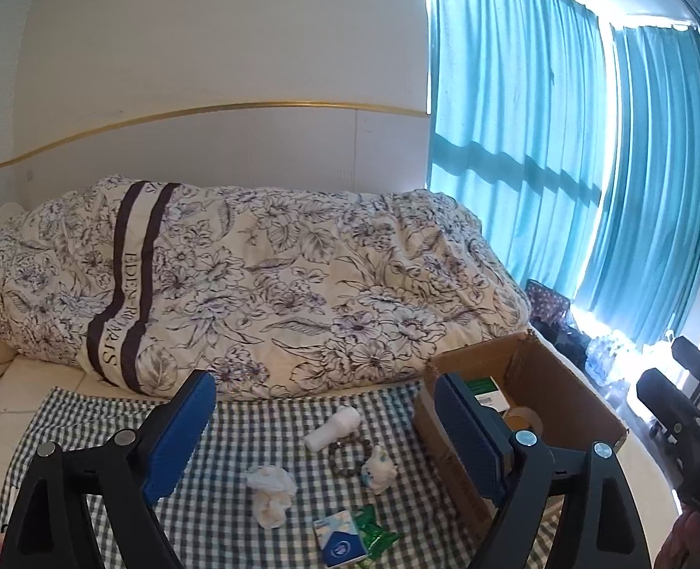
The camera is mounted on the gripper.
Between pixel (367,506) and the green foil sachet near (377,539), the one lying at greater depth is pixel (367,506).
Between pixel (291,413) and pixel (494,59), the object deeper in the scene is pixel (494,59).
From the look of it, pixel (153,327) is 22.2 inches from the camera.
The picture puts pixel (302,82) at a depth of 39.9 inches.
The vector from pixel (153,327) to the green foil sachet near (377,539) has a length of 22.9 inches.
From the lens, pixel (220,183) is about 43.7 inches away.
